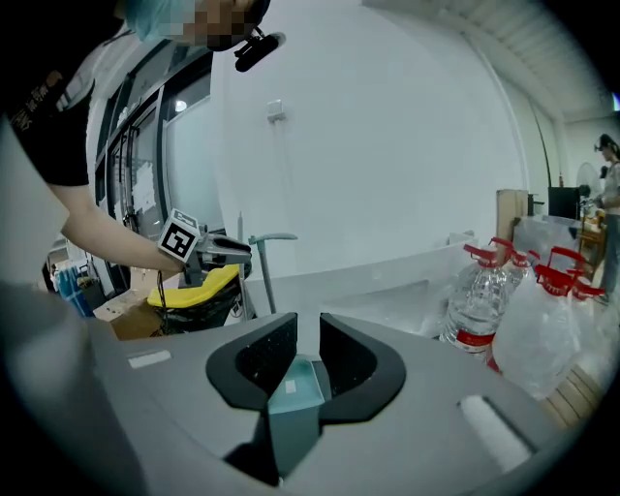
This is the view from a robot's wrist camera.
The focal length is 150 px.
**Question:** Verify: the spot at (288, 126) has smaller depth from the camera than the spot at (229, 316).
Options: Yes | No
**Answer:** No

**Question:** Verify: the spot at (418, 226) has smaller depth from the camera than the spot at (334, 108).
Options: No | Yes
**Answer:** No

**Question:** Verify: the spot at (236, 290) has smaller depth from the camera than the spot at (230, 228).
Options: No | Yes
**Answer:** Yes

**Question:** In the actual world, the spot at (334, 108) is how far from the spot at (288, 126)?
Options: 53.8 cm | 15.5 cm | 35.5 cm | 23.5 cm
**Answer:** 23.5 cm

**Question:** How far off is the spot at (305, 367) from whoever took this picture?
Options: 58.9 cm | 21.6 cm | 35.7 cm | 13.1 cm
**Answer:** 58.9 cm

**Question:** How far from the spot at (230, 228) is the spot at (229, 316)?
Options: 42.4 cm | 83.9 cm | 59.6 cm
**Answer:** 42.4 cm

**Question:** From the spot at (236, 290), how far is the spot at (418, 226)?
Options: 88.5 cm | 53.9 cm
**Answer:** 88.5 cm

